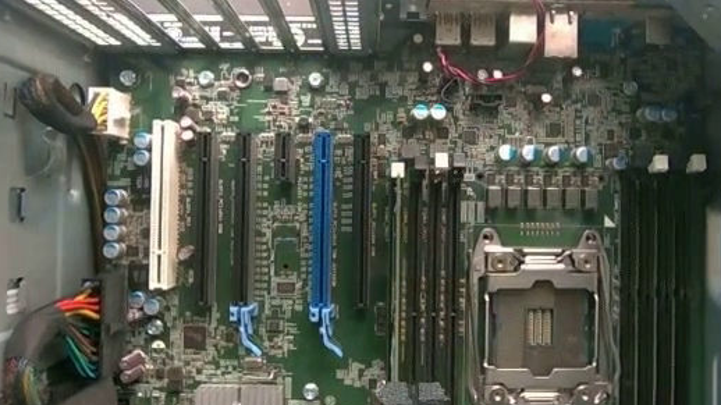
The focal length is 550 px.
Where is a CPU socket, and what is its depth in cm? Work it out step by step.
Location: (542, 350)
Opposite edges: (466, 325), (611, 325)
Span in the image = 611 - 466 = 145 px
Actual span ≈ 7.8 cm
Distance = focal length · actual span / span in the image = 550 · 7.8 / 145 = 29.6 cm
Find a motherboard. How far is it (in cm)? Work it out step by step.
Location: (340, 230)
Opposite edges: (112, 261), (651, 255)
Span in the image = √((651 - 112)² + (261 - 255)²) = 539 px
Actual span ≈ 28.7 cm
Distance = focal length · actual span / span in the image = 550 · 28.7 / 539 = 29.3 cm
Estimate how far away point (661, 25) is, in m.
0.28
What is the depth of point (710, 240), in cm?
29.7
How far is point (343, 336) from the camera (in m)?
0.29
